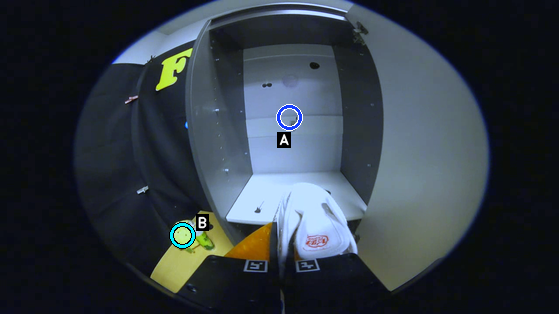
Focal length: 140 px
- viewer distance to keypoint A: 48 centimeters
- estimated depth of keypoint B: 42 centimeters
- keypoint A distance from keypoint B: 71 centimeters
